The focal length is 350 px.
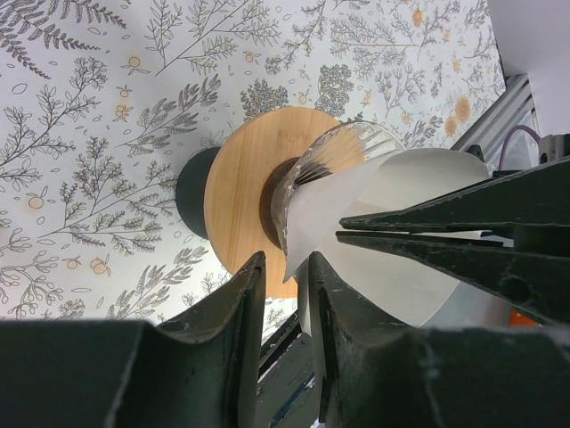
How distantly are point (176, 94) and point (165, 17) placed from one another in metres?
0.063

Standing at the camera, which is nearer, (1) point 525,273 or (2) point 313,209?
(1) point 525,273

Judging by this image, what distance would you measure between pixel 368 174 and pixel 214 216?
0.090 m

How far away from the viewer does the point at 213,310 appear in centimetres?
8.5

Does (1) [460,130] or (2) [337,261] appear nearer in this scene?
(2) [337,261]

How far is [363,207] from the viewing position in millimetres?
173

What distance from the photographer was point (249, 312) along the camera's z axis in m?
0.092

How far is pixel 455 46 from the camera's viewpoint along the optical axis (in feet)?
1.694

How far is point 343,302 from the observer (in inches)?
3.56

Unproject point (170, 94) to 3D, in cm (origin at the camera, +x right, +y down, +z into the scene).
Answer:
(-10.5, -10.6, 30.4)

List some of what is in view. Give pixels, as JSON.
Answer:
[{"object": "dripper", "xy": [291, 196]}]

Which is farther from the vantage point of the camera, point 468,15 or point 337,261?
point 468,15

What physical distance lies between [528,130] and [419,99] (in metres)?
0.320

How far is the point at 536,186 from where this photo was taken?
0.326 feet

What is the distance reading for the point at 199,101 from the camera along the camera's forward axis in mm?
318

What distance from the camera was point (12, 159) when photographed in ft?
0.819

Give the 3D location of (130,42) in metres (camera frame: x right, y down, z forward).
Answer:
(-0.130, -0.140, 0.281)

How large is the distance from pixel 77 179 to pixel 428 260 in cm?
26.7
